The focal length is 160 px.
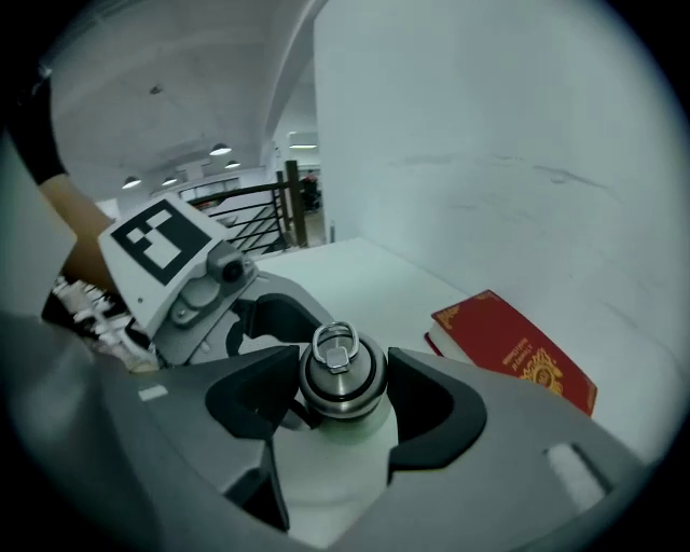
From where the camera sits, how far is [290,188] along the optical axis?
2.108 metres

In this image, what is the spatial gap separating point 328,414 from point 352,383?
0.80 inches

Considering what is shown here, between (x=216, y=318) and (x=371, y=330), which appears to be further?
(x=371, y=330)

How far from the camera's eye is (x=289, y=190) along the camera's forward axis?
212.2 centimetres

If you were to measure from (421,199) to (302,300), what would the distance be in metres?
0.394

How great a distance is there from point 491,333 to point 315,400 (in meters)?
0.251

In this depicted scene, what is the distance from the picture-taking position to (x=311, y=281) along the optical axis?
1.279 ft

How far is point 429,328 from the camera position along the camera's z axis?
258 millimetres

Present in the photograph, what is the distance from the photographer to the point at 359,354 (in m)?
0.081

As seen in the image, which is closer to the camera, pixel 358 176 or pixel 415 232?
pixel 415 232

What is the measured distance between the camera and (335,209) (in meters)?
0.815

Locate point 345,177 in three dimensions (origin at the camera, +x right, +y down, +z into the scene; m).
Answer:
(0.001, -0.411, 0.650)

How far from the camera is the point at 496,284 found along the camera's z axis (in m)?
0.258

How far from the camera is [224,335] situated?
0.275ft

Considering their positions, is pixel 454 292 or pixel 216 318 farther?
pixel 454 292

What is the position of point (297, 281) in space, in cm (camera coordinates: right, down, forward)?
(-11.9, 2.6, 39.0)

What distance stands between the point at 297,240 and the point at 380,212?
90.90 inches
